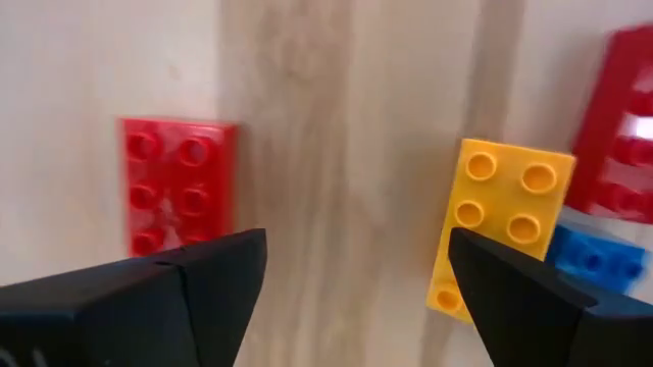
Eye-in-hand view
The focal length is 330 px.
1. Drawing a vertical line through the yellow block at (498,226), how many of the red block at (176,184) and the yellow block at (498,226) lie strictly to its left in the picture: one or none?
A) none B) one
B)
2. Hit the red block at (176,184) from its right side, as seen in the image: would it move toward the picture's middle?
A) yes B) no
B)
